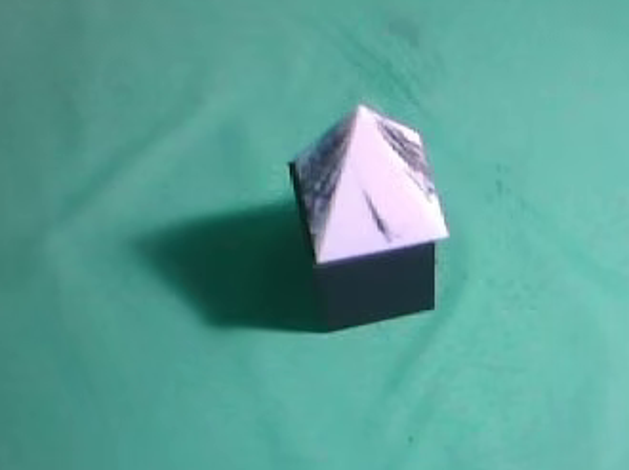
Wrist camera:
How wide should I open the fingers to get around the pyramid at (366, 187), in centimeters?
The pyramid at (366, 187): about 5.9 cm.

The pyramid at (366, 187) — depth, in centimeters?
Roughly 40.4 cm.

